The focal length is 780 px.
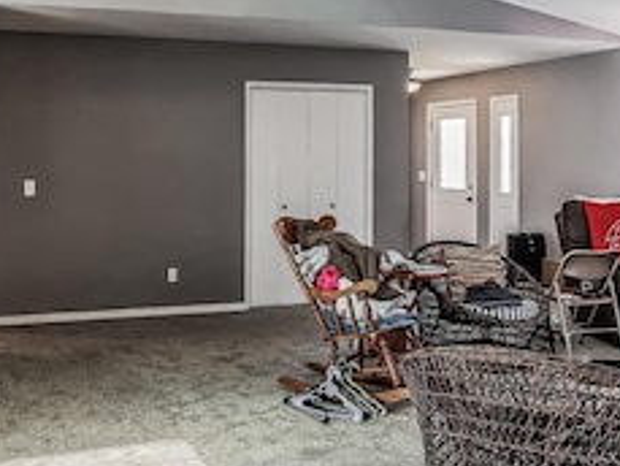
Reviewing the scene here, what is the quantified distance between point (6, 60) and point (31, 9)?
115 centimetres

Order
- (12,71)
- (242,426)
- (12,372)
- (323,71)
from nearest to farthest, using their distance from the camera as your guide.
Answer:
(242,426)
(12,372)
(12,71)
(323,71)

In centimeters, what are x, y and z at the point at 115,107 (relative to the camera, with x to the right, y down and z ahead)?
(-166, -107, 635)

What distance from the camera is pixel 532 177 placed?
8355 millimetres

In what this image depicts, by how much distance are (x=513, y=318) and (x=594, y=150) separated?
3329 millimetres

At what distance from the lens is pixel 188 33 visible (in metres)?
6.16

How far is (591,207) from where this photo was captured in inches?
262

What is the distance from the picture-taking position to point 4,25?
18.2 feet

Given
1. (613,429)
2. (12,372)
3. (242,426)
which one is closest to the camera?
(613,429)

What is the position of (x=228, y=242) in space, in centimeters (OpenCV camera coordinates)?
(-75, 7, 686)

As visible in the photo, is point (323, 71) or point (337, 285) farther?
point (323, 71)

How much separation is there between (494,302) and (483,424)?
2.36 metres

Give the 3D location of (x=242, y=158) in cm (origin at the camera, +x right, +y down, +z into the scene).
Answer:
(-63, -68, 686)

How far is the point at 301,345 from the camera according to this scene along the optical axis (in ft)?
18.3

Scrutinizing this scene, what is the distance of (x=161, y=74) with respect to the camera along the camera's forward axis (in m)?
6.49

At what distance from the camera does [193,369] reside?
490cm

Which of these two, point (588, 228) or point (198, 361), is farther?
point (588, 228)

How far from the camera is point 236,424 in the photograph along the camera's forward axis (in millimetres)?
3918

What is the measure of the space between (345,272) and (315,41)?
304 cm

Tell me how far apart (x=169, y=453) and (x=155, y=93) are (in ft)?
12.3

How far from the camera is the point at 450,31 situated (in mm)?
6279

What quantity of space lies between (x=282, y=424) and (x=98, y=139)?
3364 millimetres

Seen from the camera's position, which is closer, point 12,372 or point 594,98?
point 12,372
